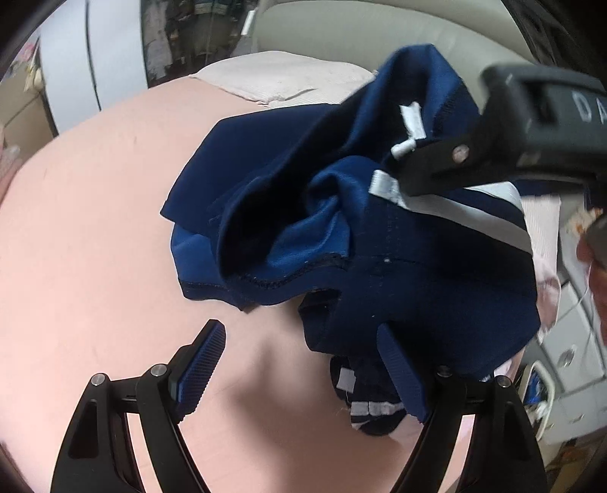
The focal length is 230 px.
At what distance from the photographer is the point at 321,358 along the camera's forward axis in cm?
20.4

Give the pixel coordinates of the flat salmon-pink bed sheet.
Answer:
[95,227]
